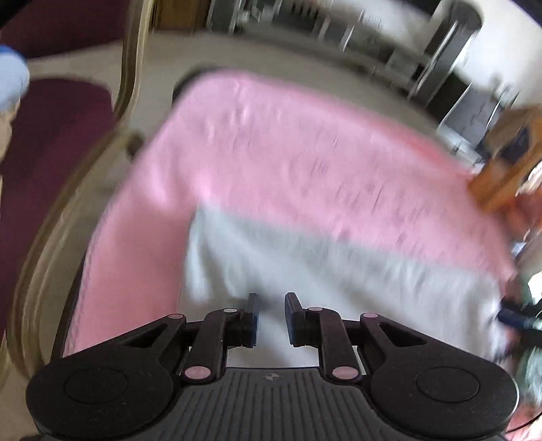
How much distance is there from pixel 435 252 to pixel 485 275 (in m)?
0.133

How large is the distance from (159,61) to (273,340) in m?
1.529

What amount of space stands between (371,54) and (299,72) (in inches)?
35.58

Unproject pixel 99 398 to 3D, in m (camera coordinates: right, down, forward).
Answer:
(-0.043, 0.039, 0.042)

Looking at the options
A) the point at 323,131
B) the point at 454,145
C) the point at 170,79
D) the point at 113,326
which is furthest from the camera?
the point at 454,145

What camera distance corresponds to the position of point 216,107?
28.4cm

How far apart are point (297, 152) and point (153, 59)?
1410 millimetres

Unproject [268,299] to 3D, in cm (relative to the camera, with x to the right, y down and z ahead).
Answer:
(-0.3, 4.0, 16.5)

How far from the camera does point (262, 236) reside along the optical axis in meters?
0.190

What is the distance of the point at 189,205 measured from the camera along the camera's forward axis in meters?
0.200

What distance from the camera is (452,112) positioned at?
1.573m

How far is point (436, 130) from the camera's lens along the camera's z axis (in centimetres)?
167.0

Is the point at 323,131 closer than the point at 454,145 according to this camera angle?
Yes

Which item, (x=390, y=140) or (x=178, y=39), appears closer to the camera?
(x=390, y=140)

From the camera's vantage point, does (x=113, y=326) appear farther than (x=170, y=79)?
No

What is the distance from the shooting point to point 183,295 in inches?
5.94

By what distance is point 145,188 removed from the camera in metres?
0.196

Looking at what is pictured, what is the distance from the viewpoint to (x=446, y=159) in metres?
0.408

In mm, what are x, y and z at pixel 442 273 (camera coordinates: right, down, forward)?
(201, 42, 249)

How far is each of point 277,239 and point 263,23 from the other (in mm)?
2094

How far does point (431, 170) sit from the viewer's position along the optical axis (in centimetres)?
37.4

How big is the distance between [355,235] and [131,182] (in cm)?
21.4

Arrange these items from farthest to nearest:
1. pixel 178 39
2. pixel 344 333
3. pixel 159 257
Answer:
pixel 178 39 > pixel 159 257 > pixel 344 333
